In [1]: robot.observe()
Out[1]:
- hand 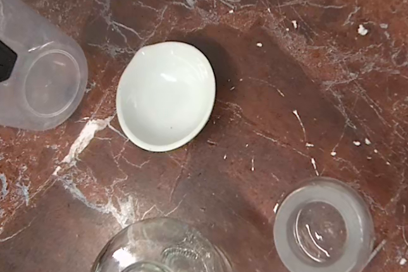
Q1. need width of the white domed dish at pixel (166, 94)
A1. 0.065 m

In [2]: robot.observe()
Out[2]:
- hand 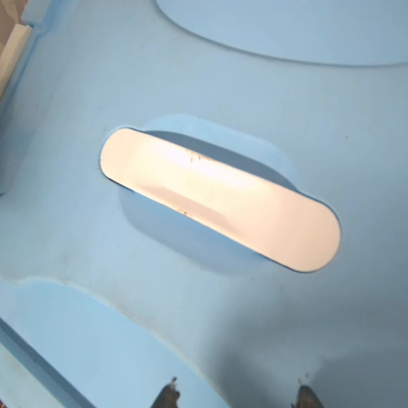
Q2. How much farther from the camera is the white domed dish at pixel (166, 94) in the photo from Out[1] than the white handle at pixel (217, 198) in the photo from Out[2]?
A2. 0.152 m

